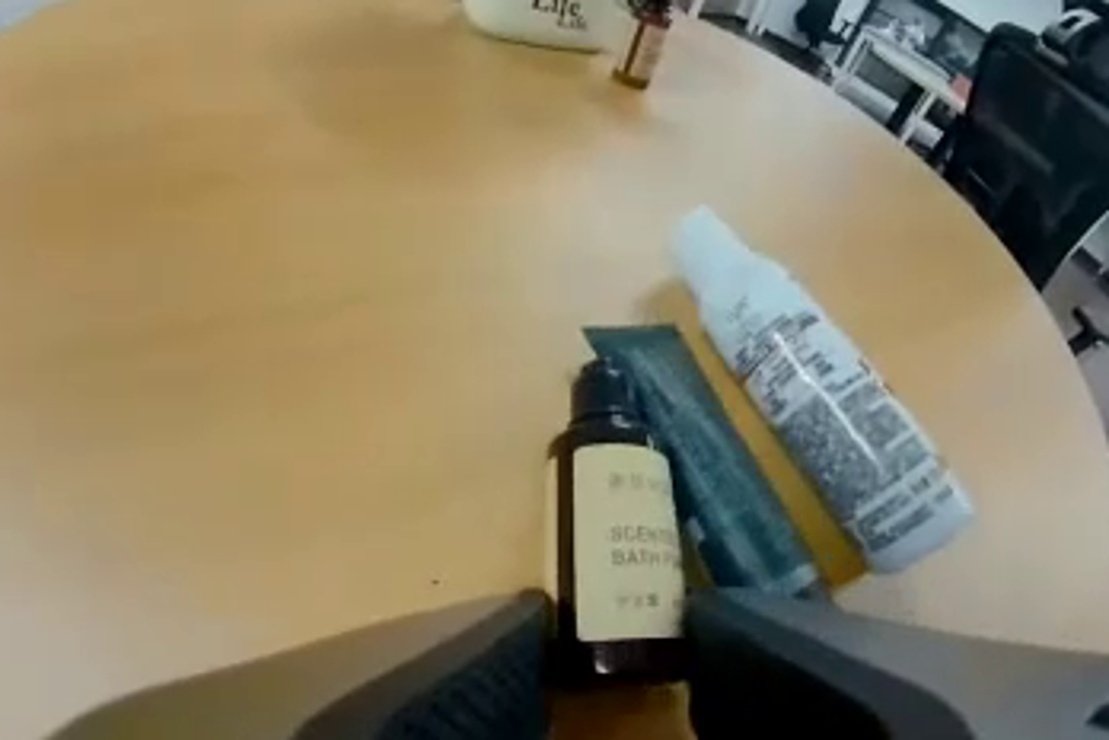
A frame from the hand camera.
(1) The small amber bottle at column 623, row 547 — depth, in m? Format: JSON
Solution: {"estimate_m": 0.100}
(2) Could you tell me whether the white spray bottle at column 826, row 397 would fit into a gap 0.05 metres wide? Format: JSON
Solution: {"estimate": true}
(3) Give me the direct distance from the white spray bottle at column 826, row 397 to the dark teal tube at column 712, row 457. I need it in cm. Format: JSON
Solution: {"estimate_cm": 4.2}
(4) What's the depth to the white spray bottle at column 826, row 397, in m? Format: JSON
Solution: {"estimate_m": 0.140}
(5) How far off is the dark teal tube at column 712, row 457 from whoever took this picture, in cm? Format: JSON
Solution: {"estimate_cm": 13.2}
